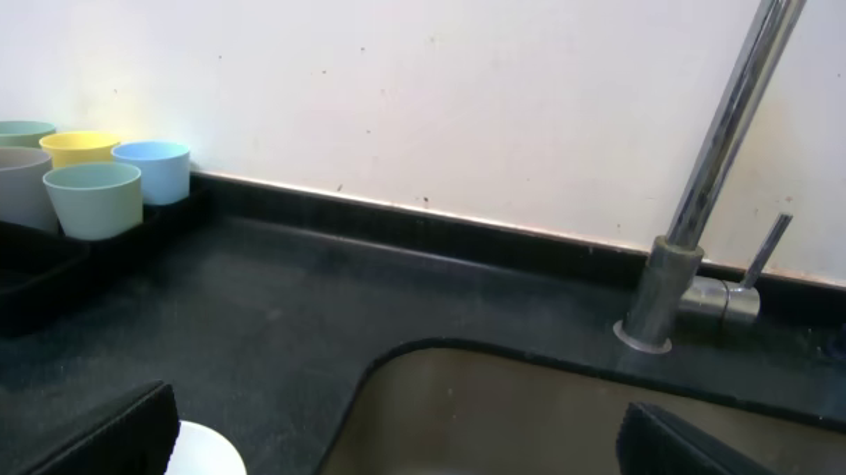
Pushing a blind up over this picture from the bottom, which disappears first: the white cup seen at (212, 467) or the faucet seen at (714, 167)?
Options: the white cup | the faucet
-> the white cup
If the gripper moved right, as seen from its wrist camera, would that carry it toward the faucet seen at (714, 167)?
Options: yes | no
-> yes
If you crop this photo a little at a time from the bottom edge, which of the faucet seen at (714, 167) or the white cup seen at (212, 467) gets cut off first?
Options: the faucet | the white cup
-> the white cup
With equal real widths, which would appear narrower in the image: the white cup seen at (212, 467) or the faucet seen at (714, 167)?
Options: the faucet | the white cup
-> the faucet
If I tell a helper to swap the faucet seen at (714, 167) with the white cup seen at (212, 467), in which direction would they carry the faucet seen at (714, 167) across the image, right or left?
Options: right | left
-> left
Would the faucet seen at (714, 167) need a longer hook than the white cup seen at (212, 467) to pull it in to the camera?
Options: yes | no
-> yes
